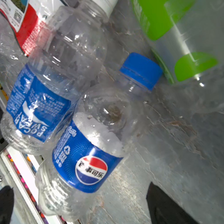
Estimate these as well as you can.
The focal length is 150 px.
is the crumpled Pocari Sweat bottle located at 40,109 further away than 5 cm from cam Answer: yes
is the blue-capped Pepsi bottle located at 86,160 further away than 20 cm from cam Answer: no
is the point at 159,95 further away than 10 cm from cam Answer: yes
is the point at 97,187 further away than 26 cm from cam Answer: no
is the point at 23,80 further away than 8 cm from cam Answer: yes
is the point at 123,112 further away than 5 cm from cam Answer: yes
